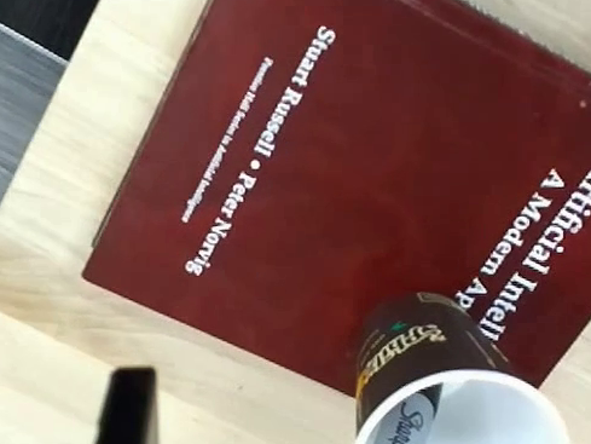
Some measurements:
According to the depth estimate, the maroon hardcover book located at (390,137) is 409 millimeters from the camera.
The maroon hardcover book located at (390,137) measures 240 millimeters across.
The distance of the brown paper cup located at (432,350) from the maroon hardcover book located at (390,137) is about 105 millimeters.
